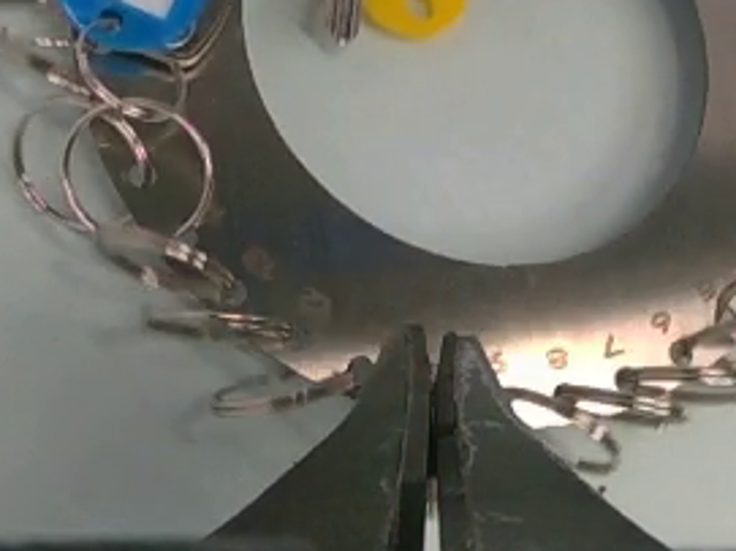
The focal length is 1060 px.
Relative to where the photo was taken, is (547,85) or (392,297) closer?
(392,297)

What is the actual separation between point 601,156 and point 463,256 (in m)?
0.034

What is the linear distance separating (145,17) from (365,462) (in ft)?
0.324

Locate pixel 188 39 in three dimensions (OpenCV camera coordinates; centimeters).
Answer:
(-2.9, -3.9, 17.6)

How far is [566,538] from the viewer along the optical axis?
80 millimetres

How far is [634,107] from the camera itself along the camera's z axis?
198 mm

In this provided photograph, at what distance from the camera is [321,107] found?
18.5cm

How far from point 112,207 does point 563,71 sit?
0.085m

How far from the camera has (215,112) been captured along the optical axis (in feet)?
0.578

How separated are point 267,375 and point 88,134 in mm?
49

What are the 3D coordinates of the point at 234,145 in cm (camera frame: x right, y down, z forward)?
(-2.2, -2.2, 17.6)

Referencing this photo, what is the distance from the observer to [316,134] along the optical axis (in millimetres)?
184

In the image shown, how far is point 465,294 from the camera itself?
0.177m

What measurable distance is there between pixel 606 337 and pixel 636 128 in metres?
0.043

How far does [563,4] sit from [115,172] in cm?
9.0

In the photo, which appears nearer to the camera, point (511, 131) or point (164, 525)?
point (164, 525)

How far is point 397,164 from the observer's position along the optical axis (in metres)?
0.186

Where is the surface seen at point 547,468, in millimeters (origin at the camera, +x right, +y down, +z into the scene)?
(16, 18, 97)

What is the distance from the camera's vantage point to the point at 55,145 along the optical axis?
0.174m

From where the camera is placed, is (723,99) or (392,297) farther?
(723,99)

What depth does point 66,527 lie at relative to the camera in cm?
16.0
